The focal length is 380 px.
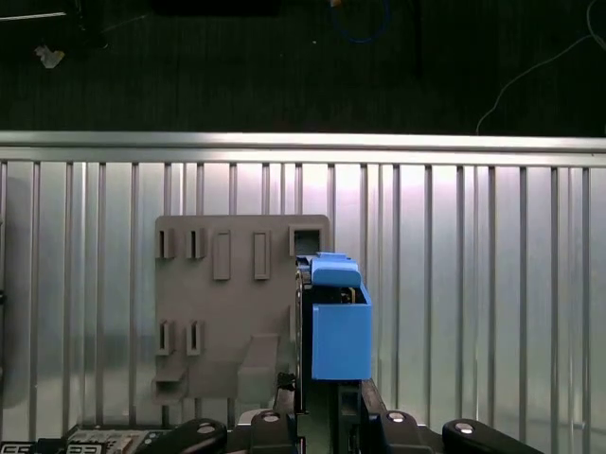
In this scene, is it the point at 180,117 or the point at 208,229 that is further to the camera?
the point at 180,117

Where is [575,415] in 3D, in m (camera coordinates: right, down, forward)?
(0.337, 0.228, 0.459)

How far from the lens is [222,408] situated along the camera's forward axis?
1.469 ft

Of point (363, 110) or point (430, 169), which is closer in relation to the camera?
point (430, 169)

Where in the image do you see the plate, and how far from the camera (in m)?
[228,312], 0.440 m

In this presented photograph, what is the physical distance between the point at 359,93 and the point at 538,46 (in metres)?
0.64

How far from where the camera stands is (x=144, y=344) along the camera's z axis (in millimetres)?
447

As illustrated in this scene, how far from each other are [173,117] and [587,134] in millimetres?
1409

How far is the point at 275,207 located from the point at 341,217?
0.08 meters

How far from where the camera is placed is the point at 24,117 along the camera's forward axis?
4.066ft

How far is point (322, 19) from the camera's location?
125.5 centimetres

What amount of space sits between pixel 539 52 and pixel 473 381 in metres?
1.29

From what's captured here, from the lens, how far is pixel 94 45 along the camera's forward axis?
1.24 metres

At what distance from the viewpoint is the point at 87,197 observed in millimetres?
445

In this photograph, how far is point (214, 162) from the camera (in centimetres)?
44.9

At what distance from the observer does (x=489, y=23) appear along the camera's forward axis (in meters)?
1.27

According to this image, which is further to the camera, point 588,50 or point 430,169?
point 588,50

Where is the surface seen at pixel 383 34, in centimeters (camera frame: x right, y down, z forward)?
(26.9, -66.8, 125.8)
